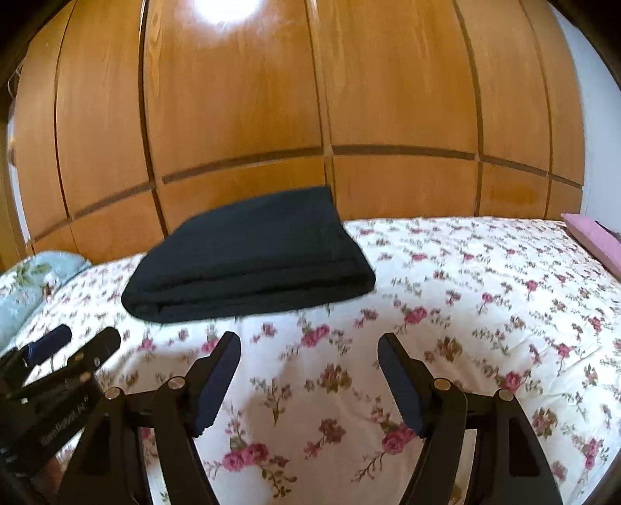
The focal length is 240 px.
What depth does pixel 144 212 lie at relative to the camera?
1.513 feet

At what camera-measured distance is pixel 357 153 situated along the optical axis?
16.97 inches

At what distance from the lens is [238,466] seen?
0.108 metres

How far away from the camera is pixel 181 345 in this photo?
0.695 ft

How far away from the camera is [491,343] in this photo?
16.2 cm

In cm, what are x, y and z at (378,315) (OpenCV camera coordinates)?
(6.9, 4.5, 22.5)

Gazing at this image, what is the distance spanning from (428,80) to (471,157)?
208mm

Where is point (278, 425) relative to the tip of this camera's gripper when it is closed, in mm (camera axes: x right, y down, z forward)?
(-22, 70, 8)

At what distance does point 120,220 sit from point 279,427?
60.8cm

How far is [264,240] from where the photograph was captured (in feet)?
0.863

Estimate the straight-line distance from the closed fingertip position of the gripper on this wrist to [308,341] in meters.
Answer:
0.083

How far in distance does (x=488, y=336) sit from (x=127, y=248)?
73.5cm

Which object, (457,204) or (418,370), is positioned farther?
(457,204)

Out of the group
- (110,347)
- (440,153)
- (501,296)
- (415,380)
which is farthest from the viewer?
(440,153)

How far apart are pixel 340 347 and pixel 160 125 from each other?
1.774ft

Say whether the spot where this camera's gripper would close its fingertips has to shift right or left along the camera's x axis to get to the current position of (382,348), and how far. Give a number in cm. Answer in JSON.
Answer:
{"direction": "right", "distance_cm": 3.5}

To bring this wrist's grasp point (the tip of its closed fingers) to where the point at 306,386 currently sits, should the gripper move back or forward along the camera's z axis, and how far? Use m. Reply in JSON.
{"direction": "forward", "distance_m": 0.036}

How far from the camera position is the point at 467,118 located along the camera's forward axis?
0.377 meters

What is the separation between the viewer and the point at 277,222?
0.301 m

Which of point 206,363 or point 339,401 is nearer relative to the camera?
point 206,363

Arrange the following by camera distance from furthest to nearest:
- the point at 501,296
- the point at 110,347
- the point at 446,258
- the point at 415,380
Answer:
the point at 446,258 → the point at 501,296 → the point at 110,347 → the point at 415,380

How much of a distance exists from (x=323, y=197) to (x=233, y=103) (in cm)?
27.6

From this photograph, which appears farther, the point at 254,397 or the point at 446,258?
the point at 446,258

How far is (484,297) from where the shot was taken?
0.215 meters

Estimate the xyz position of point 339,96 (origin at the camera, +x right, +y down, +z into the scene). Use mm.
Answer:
(60, -334, 374)

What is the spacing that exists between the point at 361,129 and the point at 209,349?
1.483 ft

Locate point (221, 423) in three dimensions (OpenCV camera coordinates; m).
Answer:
(-0.063, 0.111, 0.138)
